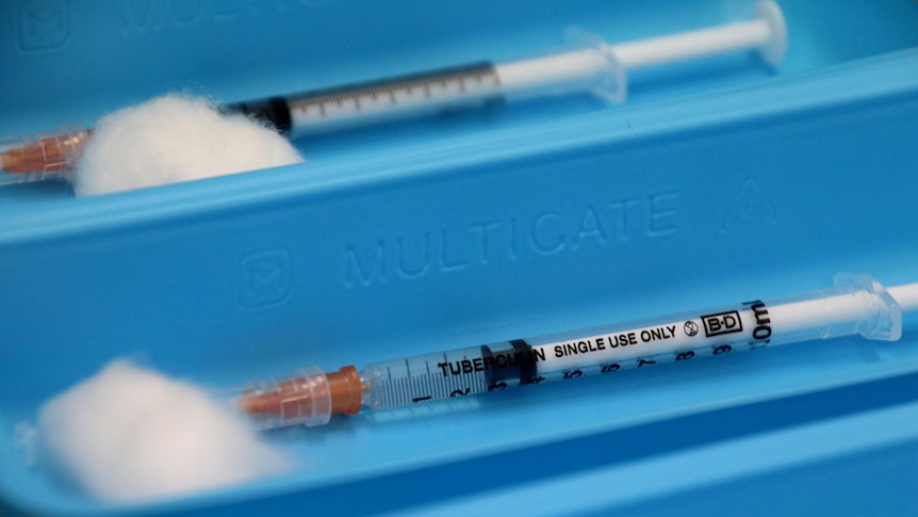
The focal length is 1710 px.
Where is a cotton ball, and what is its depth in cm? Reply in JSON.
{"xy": [147, 437], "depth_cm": 24.0}
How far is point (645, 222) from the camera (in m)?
0.274
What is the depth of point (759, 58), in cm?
31.7
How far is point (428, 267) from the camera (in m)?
0.266
